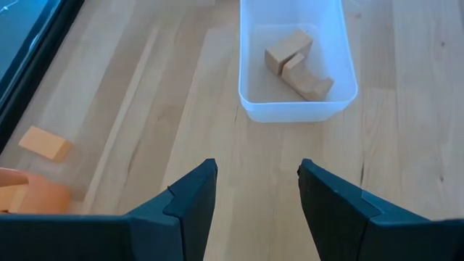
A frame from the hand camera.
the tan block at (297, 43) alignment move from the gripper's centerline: right by 7.5 cm / up by 6.1 cm
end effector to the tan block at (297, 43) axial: 24.4 cm
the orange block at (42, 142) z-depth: 31.2 cm
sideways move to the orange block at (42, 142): left by 26.8 cm
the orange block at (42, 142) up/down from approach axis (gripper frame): down by 6.3 cm
